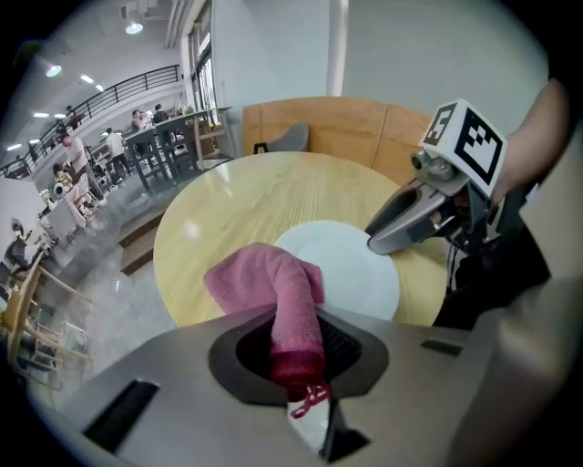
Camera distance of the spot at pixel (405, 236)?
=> 12.6 cm, roughly.
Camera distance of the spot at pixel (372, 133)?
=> 65.9 cm, roughly.
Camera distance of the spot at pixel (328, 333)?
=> 7.0 cm, roughly.
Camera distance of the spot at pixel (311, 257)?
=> 17.0 cm, roughly.
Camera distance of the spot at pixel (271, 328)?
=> 7.4 cm, roughly.
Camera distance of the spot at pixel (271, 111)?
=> 107.5 cm, roughly.
